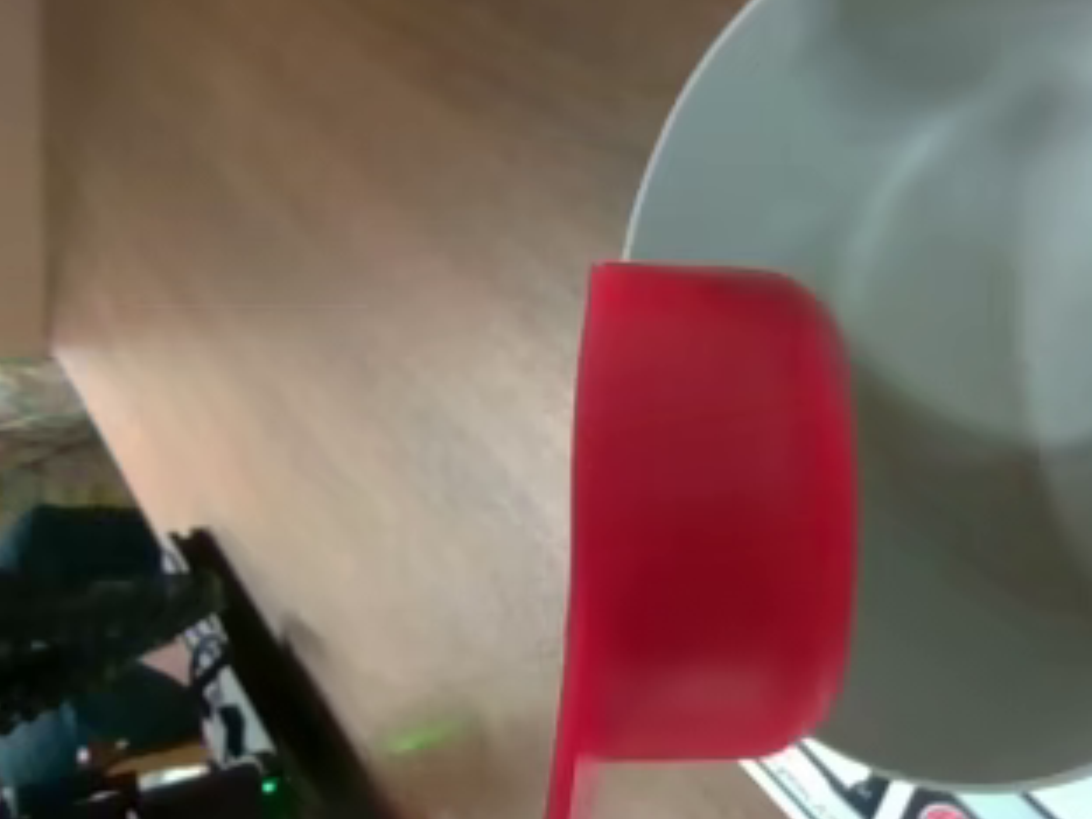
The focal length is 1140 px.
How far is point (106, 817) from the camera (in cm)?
47.4
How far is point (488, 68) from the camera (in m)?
0.373
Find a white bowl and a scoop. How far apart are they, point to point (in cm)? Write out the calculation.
White bowl: at (992, 134), depth: about 18.6 cm
Scoop: at (712, 474), depth: about 11.3 cm
Difference across the image: about 8.1 cm
Depth difference = 18.6 - 11.3 = 7.3 cm
Straight-line distance = sqrt(difference across the image^2 + depth difference^2) = sqrt(8.1^2 + 7.3^2) = 10.9 cm
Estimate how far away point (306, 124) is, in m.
0.486
